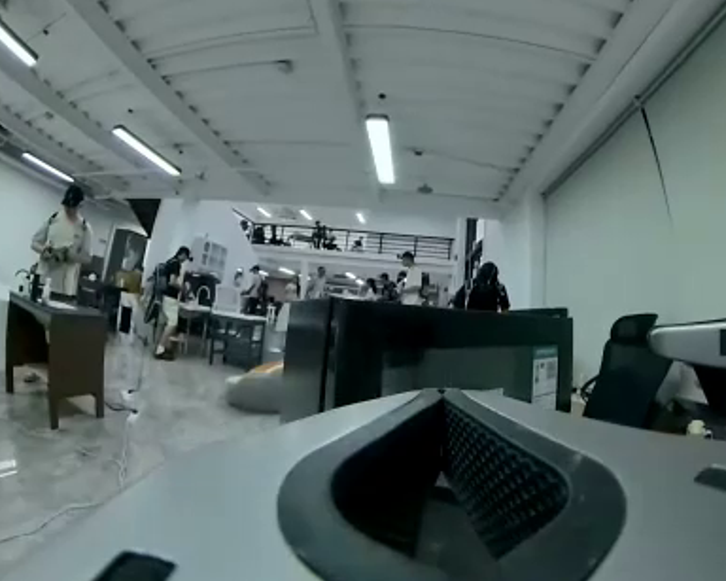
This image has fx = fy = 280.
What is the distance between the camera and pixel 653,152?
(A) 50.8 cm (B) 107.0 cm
B
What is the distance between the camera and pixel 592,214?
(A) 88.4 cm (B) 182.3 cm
B
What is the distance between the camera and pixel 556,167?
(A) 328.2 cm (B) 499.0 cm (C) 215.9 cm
C
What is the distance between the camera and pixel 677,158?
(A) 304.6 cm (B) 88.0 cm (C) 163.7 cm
B
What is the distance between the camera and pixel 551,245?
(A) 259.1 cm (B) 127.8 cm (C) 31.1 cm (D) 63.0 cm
A
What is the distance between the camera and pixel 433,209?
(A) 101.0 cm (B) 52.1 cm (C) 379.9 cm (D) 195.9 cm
C
